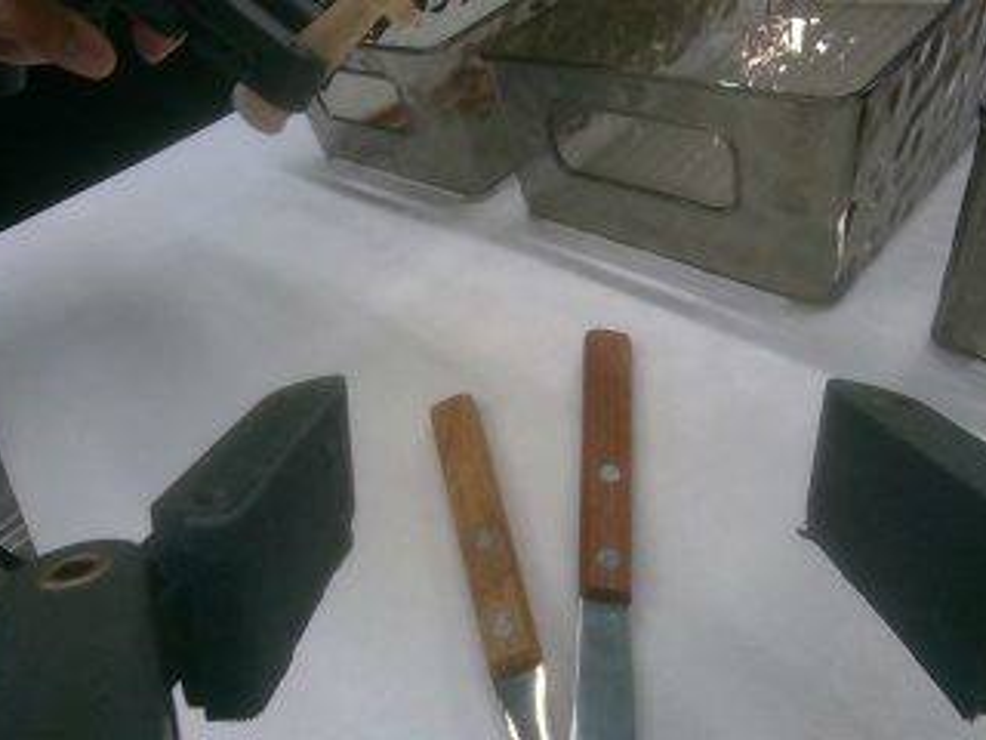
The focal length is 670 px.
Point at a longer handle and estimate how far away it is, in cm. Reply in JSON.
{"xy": [608, 377], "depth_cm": 21.9}
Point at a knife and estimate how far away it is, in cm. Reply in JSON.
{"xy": [503, 624], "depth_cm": 16.6}
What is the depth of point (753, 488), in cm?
19.1
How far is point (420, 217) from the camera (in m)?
0.342
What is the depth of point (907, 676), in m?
0.149
